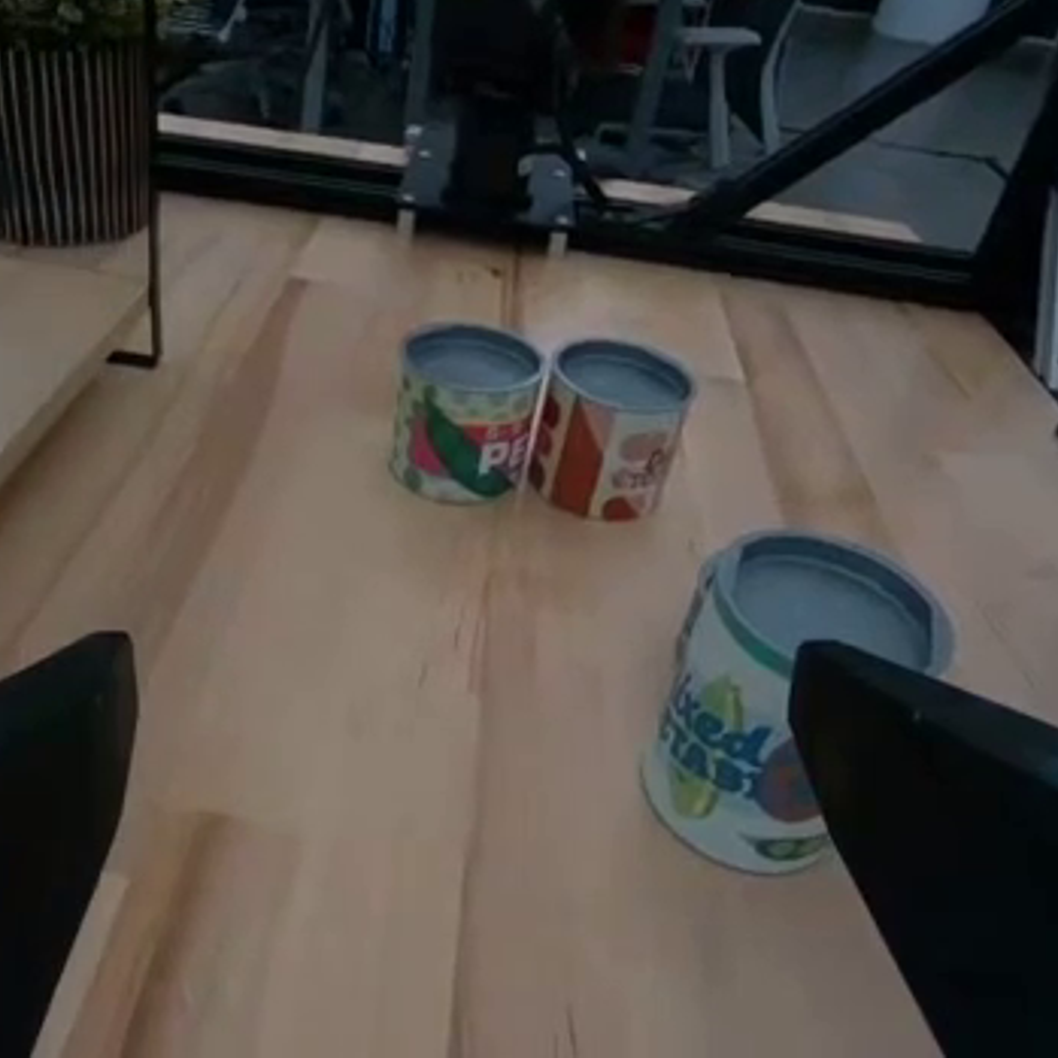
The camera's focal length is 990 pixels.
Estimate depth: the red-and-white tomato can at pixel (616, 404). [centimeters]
40.7 centimeters.
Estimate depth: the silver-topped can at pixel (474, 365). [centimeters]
43.5 centimeters.
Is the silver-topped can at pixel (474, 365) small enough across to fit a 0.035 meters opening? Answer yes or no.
No.
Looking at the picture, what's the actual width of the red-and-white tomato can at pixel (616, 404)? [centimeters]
6.0 centimeters.
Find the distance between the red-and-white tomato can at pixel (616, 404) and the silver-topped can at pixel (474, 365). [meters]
0.067 meters.
